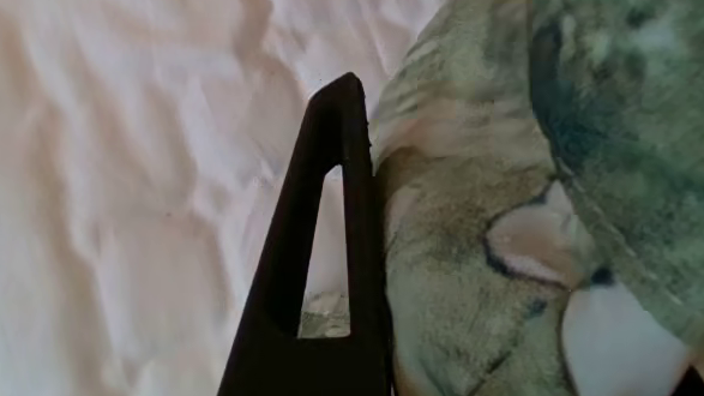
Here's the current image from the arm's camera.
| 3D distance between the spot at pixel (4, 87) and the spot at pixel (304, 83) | 155 millimetres. |
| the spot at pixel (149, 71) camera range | 399 millimetres. |
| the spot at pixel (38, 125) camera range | 394 millimetres. |
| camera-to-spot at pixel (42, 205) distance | 392 millimetres. |
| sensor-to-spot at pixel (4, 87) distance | 394 millimetres. |
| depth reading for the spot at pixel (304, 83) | 401 millimetres. |
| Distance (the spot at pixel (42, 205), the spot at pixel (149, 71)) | 87 millimetres. |
